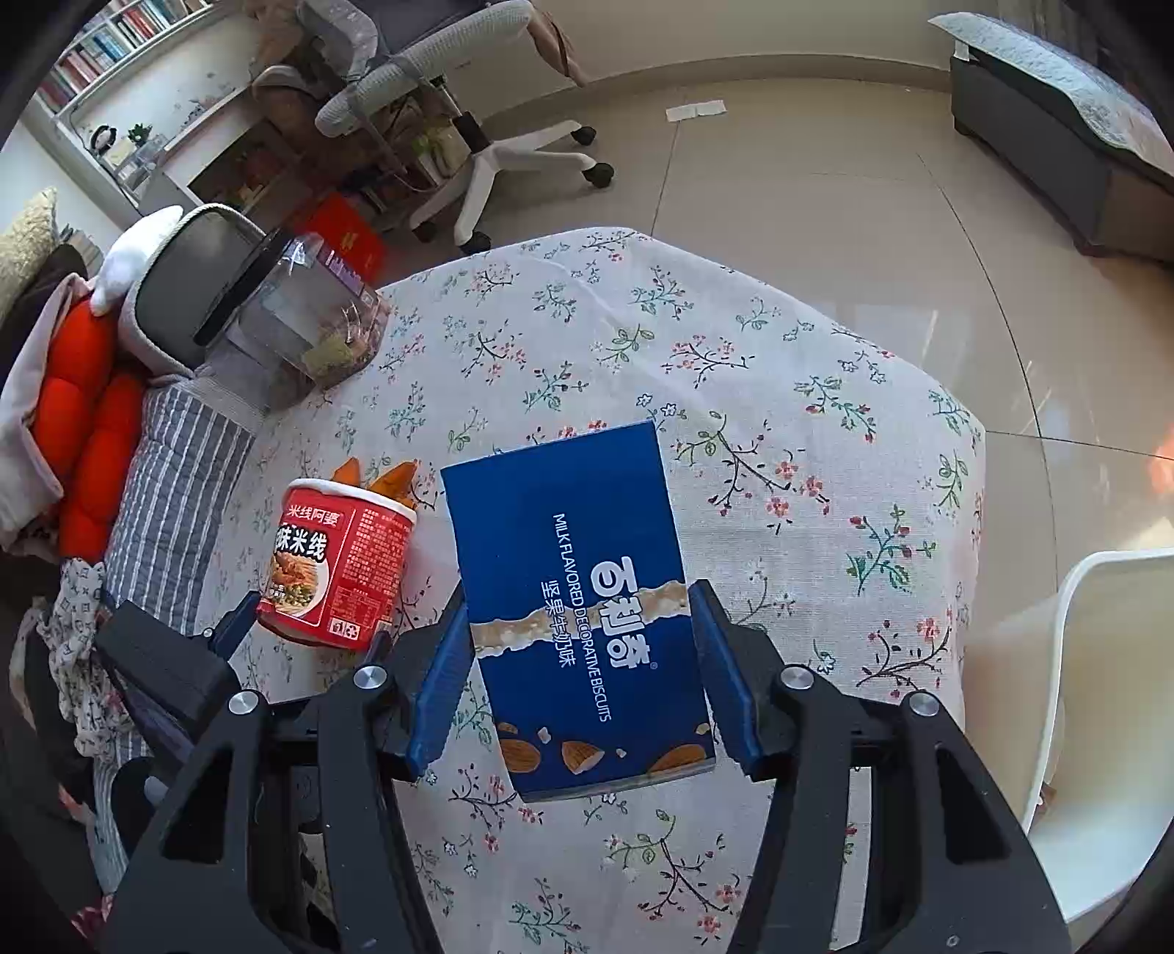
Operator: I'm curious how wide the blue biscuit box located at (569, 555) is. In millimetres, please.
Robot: 52 mm or so.
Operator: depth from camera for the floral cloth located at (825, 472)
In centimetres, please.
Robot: Its depth is about 19.1 cm.
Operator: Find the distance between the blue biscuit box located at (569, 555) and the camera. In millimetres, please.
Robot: I'd estimate 103 mm.
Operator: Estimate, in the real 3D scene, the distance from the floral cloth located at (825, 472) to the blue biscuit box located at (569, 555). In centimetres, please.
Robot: Around 14.6 cm, point to point.
